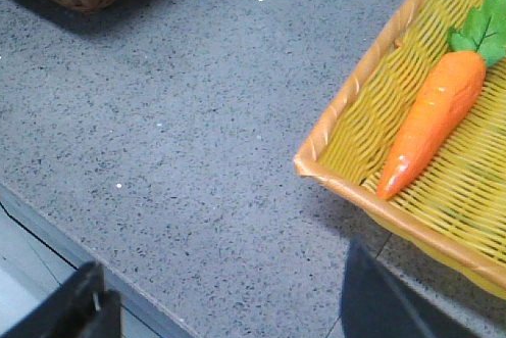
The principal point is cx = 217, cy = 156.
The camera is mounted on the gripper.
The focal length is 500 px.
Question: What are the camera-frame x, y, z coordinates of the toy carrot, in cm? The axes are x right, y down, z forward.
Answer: (16.6, -4.6, 36.0)

